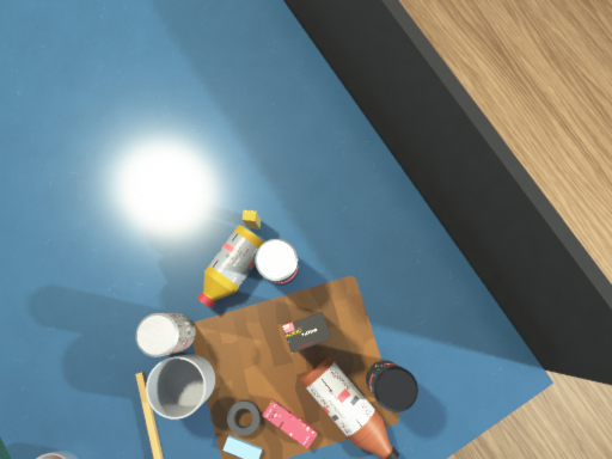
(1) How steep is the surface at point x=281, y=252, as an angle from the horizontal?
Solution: 0°.
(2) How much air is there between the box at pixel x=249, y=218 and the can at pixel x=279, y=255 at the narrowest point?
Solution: 4.5 centimeters.
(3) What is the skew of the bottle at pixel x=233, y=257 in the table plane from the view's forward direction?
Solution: 38°.
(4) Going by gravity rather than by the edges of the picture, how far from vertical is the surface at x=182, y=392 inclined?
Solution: 90°.
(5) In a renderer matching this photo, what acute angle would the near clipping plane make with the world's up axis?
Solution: 80°.
